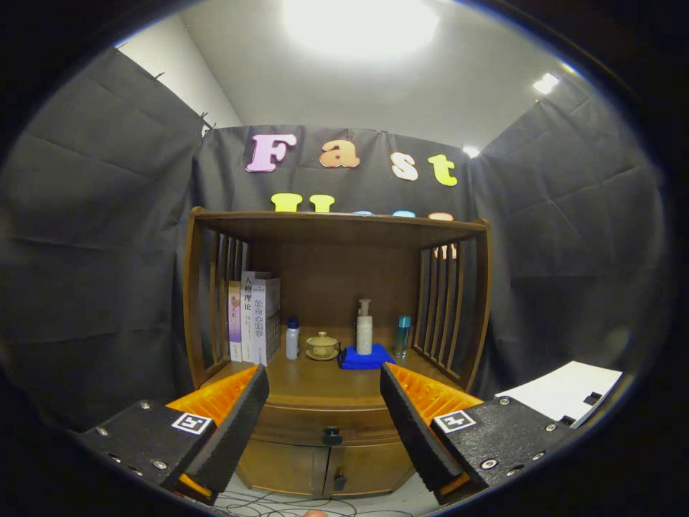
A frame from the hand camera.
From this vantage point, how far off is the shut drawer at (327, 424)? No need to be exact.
The shut drawer at (327, 424) sits about 32 cm away.

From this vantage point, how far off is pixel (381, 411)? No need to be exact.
Pixel (381, 411) sits about 33 cm away.

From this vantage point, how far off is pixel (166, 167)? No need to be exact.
Pixel (166, 167) sits about 84 cm away.

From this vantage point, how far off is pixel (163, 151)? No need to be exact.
Pixel (163, 151) sits about 80 cm away.

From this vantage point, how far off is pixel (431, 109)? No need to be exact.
Pixel (431, 109) sits about 185 cm away.

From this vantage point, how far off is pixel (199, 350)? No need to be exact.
Pixel (199, 350) sits about 34 cm away.

